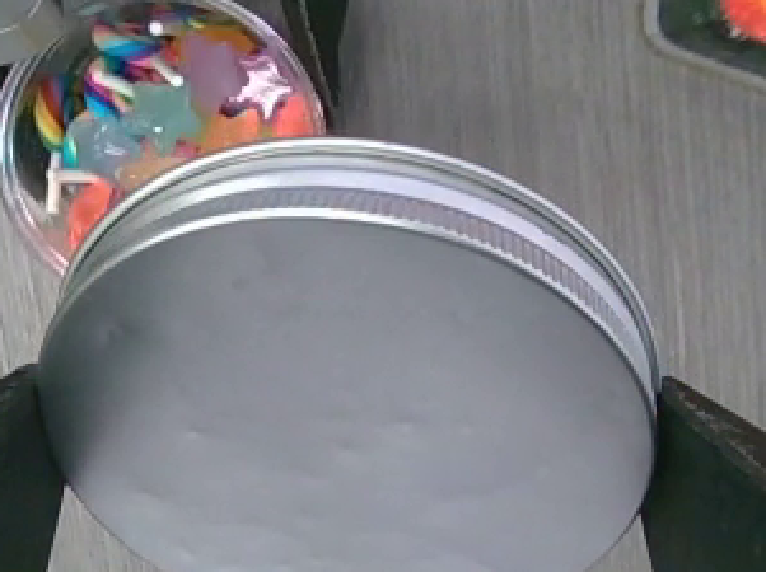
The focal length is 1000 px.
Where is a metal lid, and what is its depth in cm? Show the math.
Location: (349, 374)
Edge pixels: (41, 385), (655, 385)
Span in the image = 655 - 41 = 614 px
Real span: about 7.8 cm
Depth = focal length * real span / span in the image = 1000 * 7.8 / 614 = 12.7 cm
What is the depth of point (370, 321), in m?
0.118
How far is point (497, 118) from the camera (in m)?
0.314
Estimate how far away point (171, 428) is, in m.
0.132
